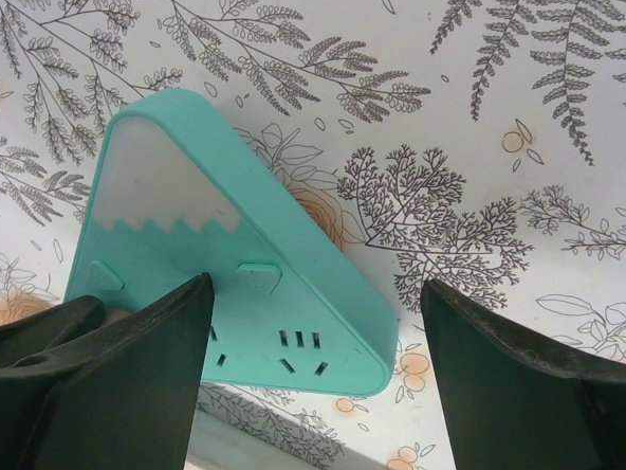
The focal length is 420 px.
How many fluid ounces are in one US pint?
16 fluid ounces
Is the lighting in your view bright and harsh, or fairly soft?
Fairly soft
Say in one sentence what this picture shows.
A teal, rounded triangular object with a pale zigzag-edged corner lies on a white surface printed with leaves and flowers, between two dark gripper fingers.
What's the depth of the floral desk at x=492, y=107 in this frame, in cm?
Approximately 14.6 centimeters.
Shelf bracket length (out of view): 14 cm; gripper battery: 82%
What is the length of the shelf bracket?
14 cm
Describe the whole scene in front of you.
My two dark gripper fingers reach in from the lower left and lower right over a white surface covered in line drawings of leaves, ferns and flowers. Between them is a teal triangular object with rounded corners, small dark slots and a pale corner with a zigzag edge. Part of another pale, smooth object shows at the bottom edge.
